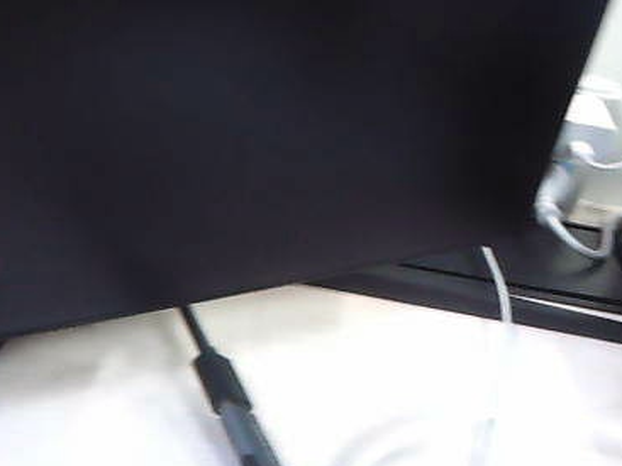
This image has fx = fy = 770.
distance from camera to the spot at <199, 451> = 30.3 cm
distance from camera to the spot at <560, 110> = 36.3 cm
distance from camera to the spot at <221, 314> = 38.7 cm
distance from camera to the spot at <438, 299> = 43.0 cm
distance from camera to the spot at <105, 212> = 26.5 cm
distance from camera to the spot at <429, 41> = 29.9 cm
